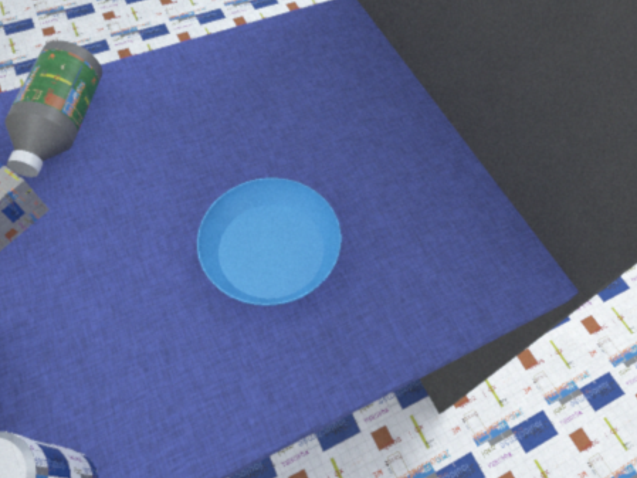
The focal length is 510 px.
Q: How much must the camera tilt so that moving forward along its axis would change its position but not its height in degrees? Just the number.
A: 62
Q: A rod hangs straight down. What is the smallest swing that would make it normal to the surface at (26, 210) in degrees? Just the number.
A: 90
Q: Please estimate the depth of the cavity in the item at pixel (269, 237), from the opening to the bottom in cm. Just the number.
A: 2.7
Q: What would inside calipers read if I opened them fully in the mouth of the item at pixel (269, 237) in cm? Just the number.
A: 14.2
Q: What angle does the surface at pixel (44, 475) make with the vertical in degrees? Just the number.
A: 0
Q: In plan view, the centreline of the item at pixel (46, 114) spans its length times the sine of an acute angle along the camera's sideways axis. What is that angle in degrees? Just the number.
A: 4
